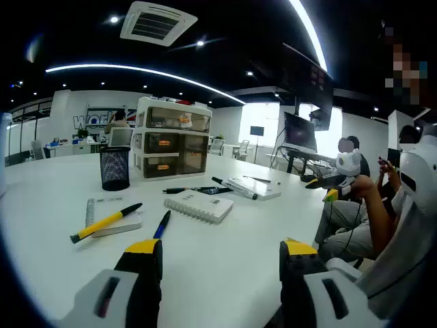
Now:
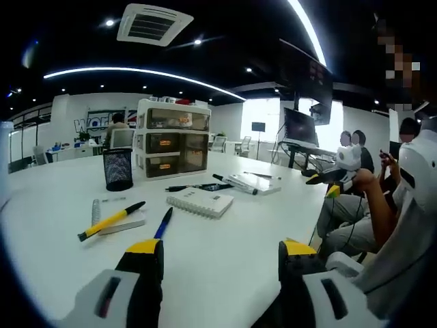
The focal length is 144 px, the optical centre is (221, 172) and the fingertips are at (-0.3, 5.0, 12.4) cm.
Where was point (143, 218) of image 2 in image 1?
[139, 221]
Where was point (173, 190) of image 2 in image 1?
[171, 192]
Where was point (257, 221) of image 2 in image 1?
[257, 226]
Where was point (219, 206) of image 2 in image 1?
[219, 211]
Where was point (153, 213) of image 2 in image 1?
[150, 216]
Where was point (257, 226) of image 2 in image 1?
[257, 232]
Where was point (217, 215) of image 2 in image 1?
[217, 220]
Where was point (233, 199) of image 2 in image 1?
[232, 203]
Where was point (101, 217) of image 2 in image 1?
[95, 218]
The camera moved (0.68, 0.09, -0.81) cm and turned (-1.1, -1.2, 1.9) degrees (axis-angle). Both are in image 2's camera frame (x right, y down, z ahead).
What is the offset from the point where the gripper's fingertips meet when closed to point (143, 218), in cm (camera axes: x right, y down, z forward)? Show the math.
In image 1: (139, 221)
Lens distortion: too large to triangulate
Depth ~ 19.3 cm
Right of the camera ~ -12.1 cm
Down from the camera ~ 7.2 cm
From the fingertips = (right, down, depth) - fingertips = (-12.1, 7.2, 19.3) - (-0.3, 5.0, 12.4) = (-11.8, 2.2, 6.9) cm
Between the fingers? no
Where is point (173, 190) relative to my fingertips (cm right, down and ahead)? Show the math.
In image 1: (171, 192)
Lens distortion: small
Corrected for the turn = (171, 192) rotated by (1.1, 1.2, -1.9) degrees = (175, 191)
Disparity in x = 175 - 173 = 2 px, too small to triangulate
Depth ~ 32.9 cm
Right of the camera ~ -11.4 cm
Down from the camera ~ 4.3 cm
From the fingertips = (right, down, depth) - fingertips = (-11.4, 4.3, 32.9) - (-0.3, 5.0, 12.4) = (-11.1, -0.7, 20.5) cm
Between the fingers? no
